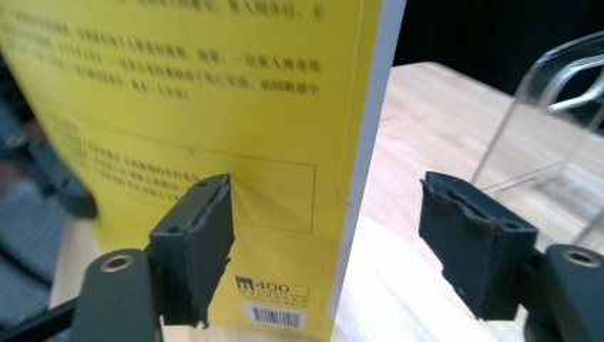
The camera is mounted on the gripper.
<question>Could you work out the distance between pixel (220, 76) and pixel (419, 96) in cm?</question>
<answer>Between pixel (220, 76) and pixel (419, 96), the distance is 44.6 cm.</answer>
<question>If you measured from the camera, would pixel (232, 114) or pixel (46, 181) be closer?</question>
<answer>Comparing how far pixel (232, 114) and pixel (46, 181) are from the camera, the nearer is pixel (232, 114).</answer>
<question>Work out how far pixel (486, 27) is from pixel (46, 181). Measure in cm.</question>
<answer>The real-world distance between pixel (486, 27) and pixel (46, 181) is approximately 154.9 cm.</answer>
<question>Can you tell how far pixel (71, 100) is from the camera in cm?</question>
<answer>The estimated depth of pixel (71, 100) from the camera is 11.0 cm.</answer>
<question>Camera-wise, pixel (220, 76) or pixel (486, 27), which is closer?</question>
<answer>The nearer to the camera, of pixel (220, 76) and pixel (486, 27), is pixel (220, 76).</answer>
<question>Find the depth of pixel (419, 96). Measure in cm.</question>
<answer>The z-distance from the camera to pixel (419, 96) is 47.8 cm.</answer>
<question>How far does the camera sit from pixel (222, 150) in cm?</question>
<answer>The range from the camera to pixel (222, 150) is 10.8 cm.</answer>
